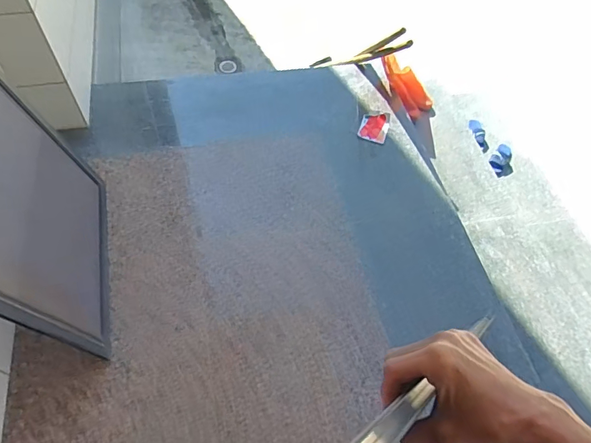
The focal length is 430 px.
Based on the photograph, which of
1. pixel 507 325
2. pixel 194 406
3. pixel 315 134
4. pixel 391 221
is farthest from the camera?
pixel 315 134

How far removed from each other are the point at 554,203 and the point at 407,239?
758 mm

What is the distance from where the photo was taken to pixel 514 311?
160.2 cm

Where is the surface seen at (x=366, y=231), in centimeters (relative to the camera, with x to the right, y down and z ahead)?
(26.3, 3.8, 160.4)

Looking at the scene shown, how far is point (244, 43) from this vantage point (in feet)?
8.645

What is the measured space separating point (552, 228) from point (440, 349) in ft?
5.743

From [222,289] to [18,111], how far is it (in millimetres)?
818

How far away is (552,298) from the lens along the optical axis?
1.600 meters

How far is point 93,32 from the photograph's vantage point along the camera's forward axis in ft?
6.610

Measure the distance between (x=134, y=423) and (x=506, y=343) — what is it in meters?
1.177

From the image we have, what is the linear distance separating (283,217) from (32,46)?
3.394ft

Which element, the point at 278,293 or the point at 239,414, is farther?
the point at 278,293

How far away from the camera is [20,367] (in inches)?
50.52

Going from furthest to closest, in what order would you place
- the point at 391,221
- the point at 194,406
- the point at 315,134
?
the point at 315,134 > the point at 391,221 > the point at 194,406

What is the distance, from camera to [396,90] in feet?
6.368

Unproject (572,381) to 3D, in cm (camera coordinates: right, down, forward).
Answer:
(93.2, 53.8, 144.8)

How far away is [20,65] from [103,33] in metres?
1.229

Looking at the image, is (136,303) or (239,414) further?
(136,303)

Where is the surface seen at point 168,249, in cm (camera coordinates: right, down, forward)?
(-45.4, 10.0, 154.8)

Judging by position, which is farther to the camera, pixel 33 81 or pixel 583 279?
pixel 583 279

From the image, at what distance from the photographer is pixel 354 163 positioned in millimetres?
1818

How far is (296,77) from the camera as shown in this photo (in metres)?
2.069

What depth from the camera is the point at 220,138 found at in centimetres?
184.0
